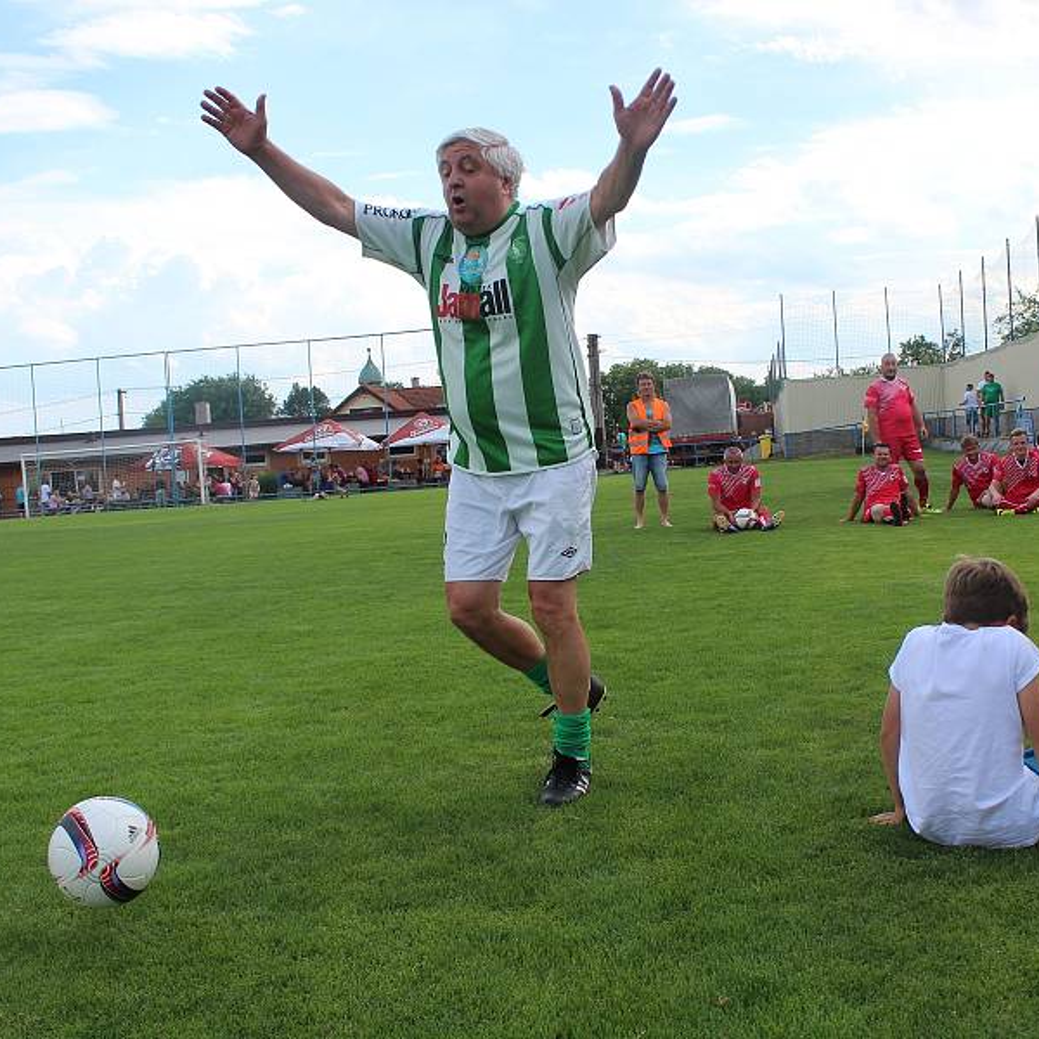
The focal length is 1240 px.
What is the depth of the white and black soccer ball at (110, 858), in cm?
336.1
